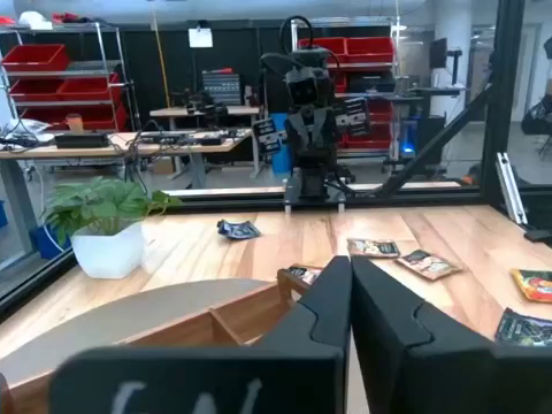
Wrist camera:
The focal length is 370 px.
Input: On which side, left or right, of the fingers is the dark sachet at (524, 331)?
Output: Right
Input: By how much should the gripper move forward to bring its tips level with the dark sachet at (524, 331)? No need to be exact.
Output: 22 centimetres
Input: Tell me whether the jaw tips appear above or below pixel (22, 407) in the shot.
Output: Above
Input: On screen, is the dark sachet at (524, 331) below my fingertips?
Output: Yes
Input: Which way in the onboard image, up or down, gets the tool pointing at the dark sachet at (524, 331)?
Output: Down
